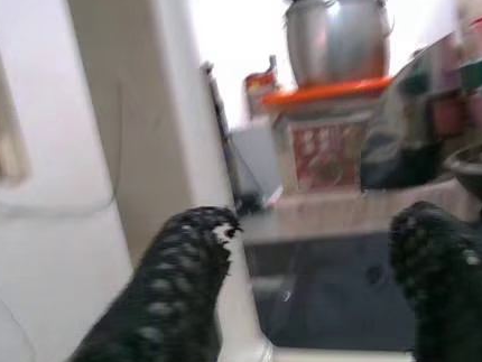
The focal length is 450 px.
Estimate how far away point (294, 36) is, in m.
1.146
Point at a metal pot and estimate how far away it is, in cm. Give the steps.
Location: (336, 30)
Edges: (287, 43), (389, 30)
Size in pixels = sqrt((389 - 287)^2 + (43 - 30)^2) = 103 px
Real size ≈ 25.6 cm
Depth = focal length * real size / size in pixels = 450 * 25.6 / 103 = 111.8 cm
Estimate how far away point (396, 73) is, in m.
1.066
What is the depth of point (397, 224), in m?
0.098
